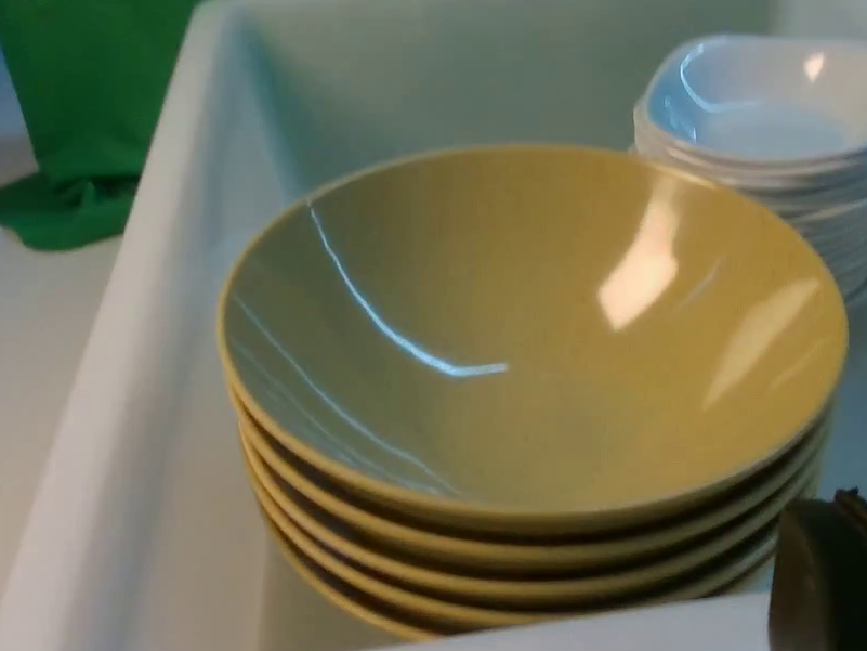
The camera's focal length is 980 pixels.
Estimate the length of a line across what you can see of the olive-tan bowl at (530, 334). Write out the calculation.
Real size ≈ 21.5 cm
Edge pixels: (219, 340), (846, 340)
Size in the image = 846 − 219 = 627 px
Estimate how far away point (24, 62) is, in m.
0.678
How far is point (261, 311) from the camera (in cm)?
36.8
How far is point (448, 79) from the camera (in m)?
0.654
